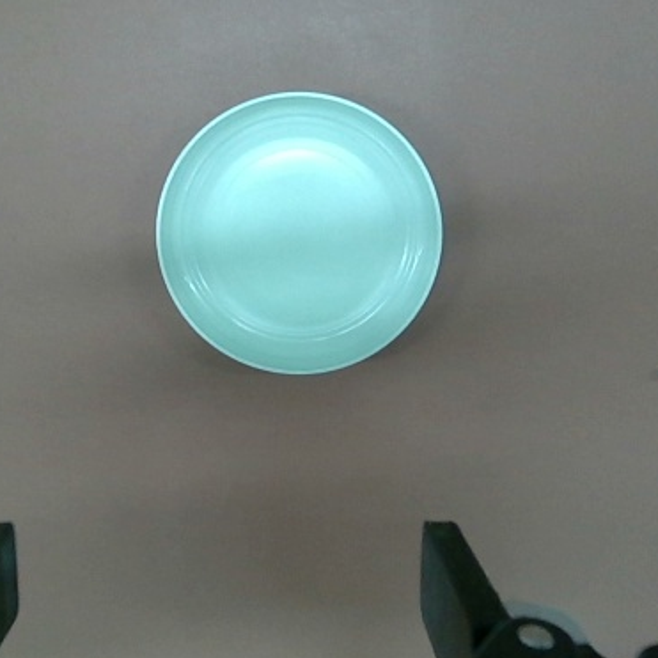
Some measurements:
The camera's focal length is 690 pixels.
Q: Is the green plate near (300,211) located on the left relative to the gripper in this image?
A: Nope
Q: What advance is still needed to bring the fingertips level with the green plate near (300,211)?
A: Approximately 33.5 centimeters
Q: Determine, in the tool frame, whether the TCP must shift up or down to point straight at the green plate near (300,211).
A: Up
